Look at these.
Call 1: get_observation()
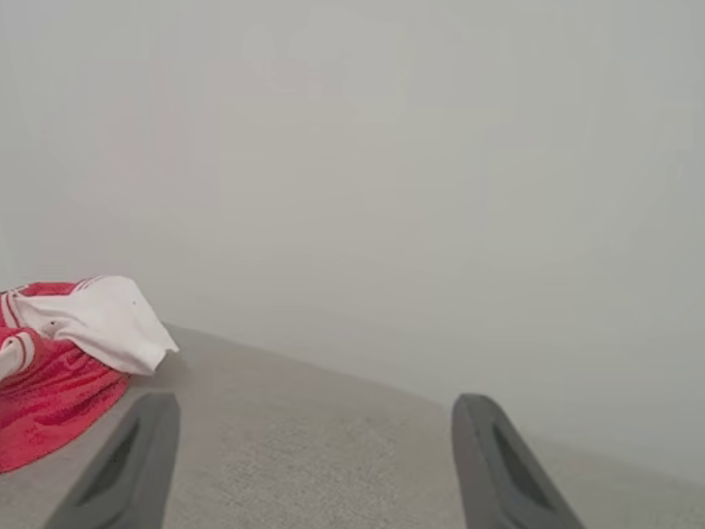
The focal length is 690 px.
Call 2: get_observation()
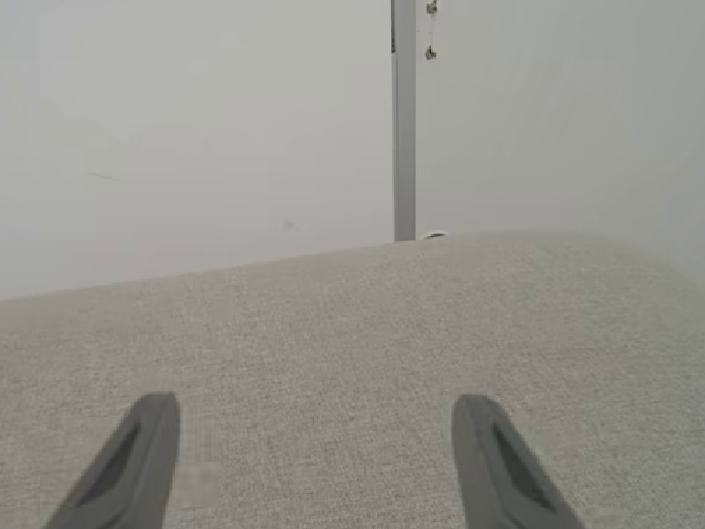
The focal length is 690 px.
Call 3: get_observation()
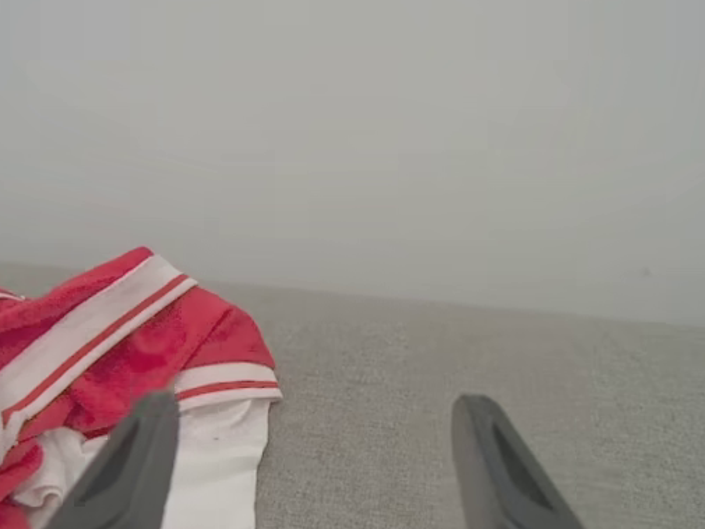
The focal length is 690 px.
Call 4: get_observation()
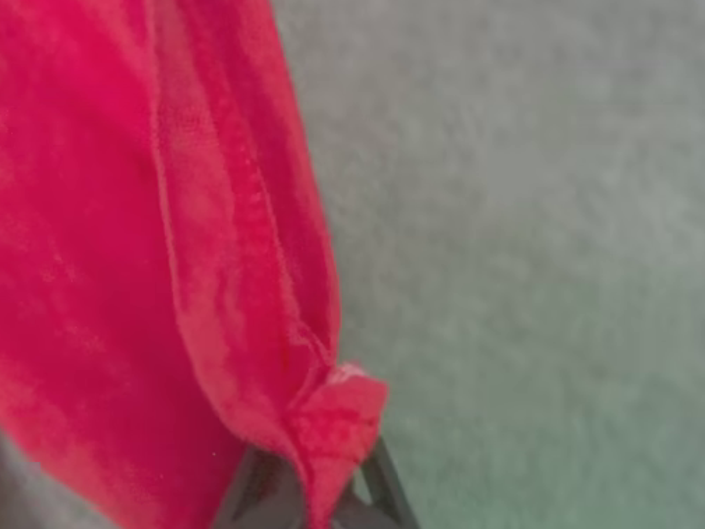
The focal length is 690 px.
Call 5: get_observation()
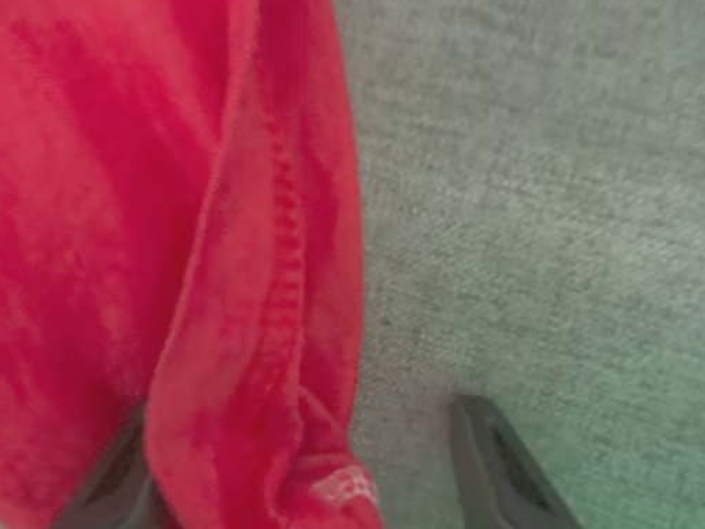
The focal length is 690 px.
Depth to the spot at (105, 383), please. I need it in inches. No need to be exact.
4 in
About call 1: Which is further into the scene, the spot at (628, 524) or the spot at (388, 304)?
the spot at (388, 304)
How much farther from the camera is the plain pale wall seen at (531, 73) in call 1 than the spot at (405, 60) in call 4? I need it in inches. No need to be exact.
16 in
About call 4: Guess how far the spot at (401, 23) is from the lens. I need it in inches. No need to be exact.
5 in
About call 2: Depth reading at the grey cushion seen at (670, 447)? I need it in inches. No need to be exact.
11 in
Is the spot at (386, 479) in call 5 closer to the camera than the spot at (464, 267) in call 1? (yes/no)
yes
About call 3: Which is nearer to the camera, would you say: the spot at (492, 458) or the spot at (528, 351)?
the spot at (492, 458)
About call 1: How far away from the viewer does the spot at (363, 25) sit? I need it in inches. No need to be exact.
22 in
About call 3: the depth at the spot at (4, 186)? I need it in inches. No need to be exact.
24 in
